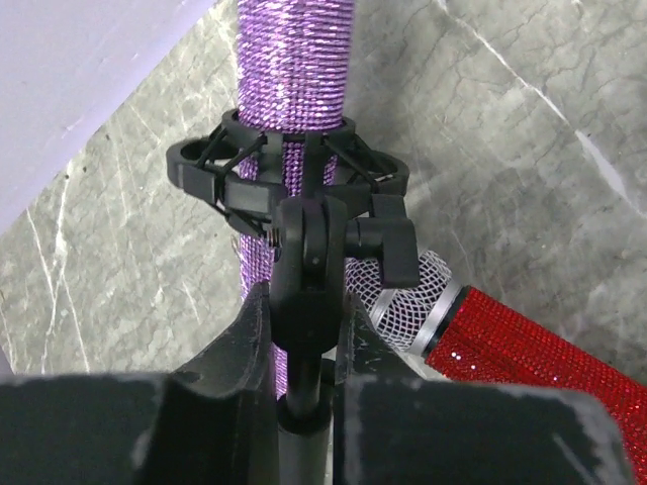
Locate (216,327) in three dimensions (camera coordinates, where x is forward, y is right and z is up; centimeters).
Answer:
(27.9, -6.7, -5.4)

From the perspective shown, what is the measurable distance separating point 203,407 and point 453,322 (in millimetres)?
148

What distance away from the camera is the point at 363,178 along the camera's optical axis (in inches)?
6.31

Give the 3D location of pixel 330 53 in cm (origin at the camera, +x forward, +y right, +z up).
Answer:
(14.7, 0.2, 6.4)

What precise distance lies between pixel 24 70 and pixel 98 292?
0.513 feet

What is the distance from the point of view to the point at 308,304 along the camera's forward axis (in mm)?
108

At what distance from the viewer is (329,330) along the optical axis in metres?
0.103

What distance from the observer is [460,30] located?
193 mm

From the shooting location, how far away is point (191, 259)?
281 millimetres

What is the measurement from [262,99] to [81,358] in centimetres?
29.2

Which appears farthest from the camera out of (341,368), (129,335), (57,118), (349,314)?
(129,335)

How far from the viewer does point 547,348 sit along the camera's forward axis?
0.541ft

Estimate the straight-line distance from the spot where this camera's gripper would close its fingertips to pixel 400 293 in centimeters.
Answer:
3.9

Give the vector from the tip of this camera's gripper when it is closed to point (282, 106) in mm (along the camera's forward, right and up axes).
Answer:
(2, -12, 65)

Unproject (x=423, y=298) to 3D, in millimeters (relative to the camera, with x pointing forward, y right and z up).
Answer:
(172, 39, -22)

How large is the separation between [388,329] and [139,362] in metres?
0.218

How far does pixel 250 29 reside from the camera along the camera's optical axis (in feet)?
0.478

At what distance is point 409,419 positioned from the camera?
0.104 feet

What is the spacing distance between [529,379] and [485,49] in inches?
5.50

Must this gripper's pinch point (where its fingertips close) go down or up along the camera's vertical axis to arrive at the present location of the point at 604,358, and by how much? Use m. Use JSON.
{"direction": "down", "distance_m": 0.032}

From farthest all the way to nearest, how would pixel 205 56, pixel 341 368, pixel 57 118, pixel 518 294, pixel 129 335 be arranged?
pixel 129 335
pixel 57 118
pixel 205 56
pixel 518 294
pixel 341 368

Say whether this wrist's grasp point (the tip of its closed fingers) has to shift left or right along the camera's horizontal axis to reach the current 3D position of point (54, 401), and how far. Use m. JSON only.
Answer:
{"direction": "left", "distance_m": 0.018}

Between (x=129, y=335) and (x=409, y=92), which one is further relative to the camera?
(x=129, y=335)

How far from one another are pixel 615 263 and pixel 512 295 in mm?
43

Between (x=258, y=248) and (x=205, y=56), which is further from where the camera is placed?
(x=205, y=56)

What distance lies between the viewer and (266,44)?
0.145 meters

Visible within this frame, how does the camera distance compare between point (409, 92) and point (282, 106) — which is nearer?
point (282, 106)
